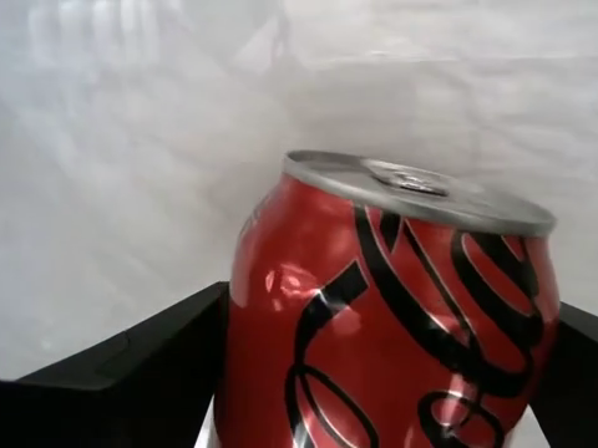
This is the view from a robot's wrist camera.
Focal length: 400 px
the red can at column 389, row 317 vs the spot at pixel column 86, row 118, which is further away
spot at pixel column 86, row 118
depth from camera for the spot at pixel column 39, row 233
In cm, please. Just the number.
14.0
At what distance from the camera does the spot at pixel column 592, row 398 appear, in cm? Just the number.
6.8
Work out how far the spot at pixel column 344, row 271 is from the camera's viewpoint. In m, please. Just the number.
0.076
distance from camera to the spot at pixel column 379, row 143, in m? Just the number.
0.118
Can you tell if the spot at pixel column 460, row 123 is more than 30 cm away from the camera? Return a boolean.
False
